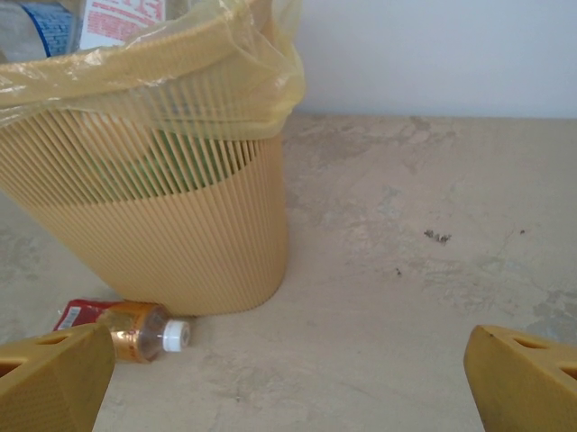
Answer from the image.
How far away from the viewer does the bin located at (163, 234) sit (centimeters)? roughly 28.6 cm
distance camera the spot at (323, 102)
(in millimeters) roughly 654 mm
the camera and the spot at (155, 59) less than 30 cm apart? yes
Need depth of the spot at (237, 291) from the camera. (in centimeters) roughly 37.1 cm
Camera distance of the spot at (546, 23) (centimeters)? roughly 48.3 cm
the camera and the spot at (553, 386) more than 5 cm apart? yes
